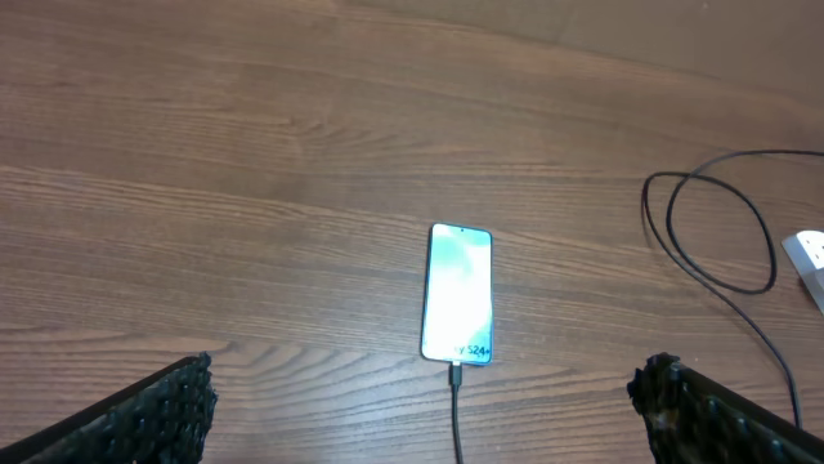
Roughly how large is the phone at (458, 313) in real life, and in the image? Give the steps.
Actual span ≈ 15.6 cm
Endpoints: (455, 361), (466, 227)
Span in pixels = √((466 − 455)² + (361 − 227)²) = 134 px
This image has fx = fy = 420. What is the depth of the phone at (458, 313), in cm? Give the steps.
Distance from the camera = focal length × actual span ÷ span in pixels = 420 × 15.6 ÷ 134 = 48.9 cm
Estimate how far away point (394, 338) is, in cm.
43.8
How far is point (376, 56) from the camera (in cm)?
61.2
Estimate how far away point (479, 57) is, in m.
0.655
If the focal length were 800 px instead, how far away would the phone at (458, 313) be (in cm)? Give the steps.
Distance from the camera = focal length × actual span ÷ span in pixels = 800 × 15.6 ÷ 134 = 93.1 cm
